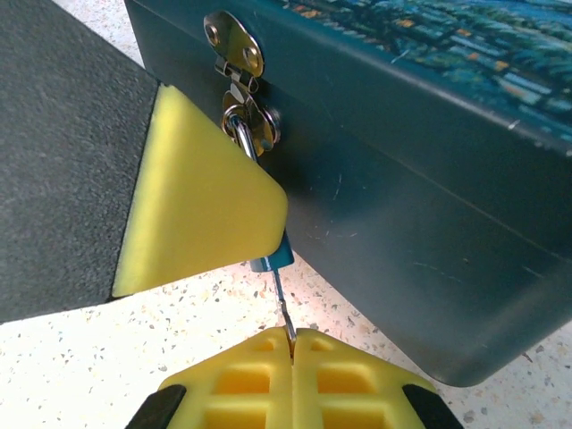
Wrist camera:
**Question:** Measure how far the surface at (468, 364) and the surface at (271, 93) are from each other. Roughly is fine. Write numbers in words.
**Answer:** nine centimetres

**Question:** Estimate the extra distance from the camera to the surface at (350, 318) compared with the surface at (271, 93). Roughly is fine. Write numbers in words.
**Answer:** six centimetres

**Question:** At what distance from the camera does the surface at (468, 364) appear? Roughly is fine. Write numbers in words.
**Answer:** nine centimetres

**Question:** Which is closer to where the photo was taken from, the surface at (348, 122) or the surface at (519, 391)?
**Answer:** the surface at (348, 122)

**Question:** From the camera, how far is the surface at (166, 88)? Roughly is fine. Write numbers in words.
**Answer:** five centimetres

